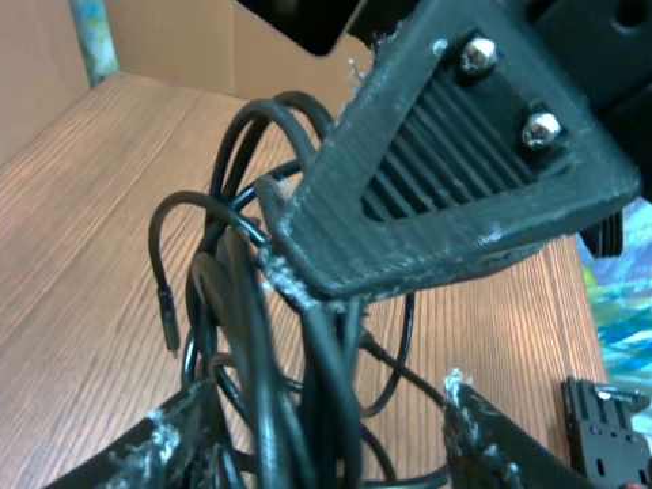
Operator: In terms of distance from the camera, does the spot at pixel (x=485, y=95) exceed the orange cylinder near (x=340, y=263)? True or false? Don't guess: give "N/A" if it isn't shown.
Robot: N/A
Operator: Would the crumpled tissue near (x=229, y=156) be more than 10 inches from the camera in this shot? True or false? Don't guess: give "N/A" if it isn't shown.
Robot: N/A
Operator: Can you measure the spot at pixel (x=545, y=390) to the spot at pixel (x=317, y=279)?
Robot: 19.7 inches
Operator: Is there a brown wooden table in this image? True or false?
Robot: true
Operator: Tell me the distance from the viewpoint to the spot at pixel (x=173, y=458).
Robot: 2.9 inches
